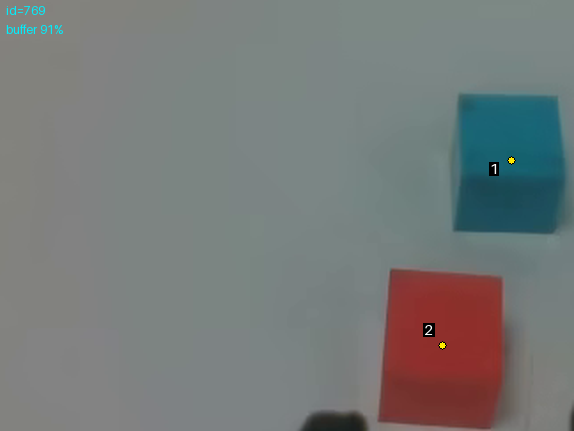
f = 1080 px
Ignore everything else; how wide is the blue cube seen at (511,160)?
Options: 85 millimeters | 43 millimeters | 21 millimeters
43 millimeters
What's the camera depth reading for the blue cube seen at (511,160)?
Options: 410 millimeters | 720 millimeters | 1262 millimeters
410 millimeters
